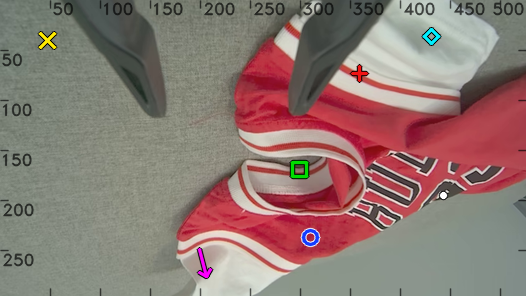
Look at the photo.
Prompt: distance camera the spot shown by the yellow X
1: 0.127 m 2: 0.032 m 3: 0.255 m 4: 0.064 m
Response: 1

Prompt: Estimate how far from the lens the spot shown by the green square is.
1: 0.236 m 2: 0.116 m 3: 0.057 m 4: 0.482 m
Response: 1

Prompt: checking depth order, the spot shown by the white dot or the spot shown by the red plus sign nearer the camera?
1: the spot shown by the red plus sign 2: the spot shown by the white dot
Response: 1

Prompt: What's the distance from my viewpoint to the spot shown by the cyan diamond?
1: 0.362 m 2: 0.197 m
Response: 2

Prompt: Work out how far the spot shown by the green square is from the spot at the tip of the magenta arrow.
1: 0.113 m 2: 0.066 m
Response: 1

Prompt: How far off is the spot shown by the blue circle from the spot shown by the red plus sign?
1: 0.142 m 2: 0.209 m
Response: 1

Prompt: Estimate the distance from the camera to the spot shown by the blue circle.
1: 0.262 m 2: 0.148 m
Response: 1

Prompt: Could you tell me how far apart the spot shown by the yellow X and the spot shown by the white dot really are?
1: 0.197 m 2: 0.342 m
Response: 2

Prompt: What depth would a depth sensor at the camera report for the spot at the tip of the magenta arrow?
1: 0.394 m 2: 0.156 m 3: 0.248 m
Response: 3

